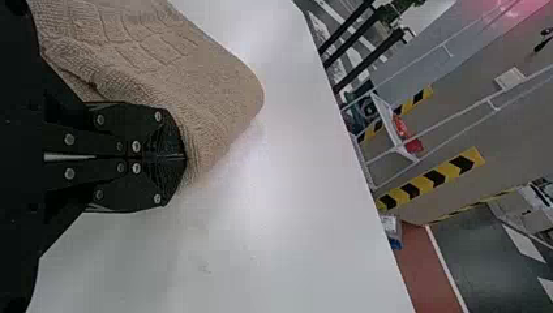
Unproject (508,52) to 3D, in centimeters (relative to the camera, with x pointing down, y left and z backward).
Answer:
(-65.7, -145.5, -179.7)

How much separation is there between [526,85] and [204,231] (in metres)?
2.12

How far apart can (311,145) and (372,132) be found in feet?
6.98

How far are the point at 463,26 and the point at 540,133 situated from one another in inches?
36.46

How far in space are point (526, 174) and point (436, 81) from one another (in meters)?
0.91

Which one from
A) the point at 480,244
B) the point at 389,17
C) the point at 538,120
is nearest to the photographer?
the point at 538,120

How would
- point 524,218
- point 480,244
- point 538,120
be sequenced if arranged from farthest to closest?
point 524,218 → point 480,244 → point 538,120

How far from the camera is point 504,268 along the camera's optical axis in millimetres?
3754

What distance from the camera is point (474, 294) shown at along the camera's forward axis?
259.3 centimetres

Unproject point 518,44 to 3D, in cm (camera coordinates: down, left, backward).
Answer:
(-69.2, -149.0, -176.1)

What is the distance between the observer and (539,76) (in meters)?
1.62

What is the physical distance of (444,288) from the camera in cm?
224.4

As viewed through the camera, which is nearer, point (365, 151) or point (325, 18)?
point (365, 151)

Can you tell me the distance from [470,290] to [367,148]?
1674mm

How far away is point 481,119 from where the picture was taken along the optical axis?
5.503ft

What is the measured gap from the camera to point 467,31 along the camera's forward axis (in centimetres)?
199.2

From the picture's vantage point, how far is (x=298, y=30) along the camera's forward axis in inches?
25.65

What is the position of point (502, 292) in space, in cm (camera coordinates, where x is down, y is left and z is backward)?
(155.9, -251.5, -318.2)

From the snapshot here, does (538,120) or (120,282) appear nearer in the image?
(120,282)

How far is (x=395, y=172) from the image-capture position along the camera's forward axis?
2.13 metres

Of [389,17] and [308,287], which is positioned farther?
[389,17]

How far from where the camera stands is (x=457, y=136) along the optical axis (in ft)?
5.87

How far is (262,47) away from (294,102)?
121 mm
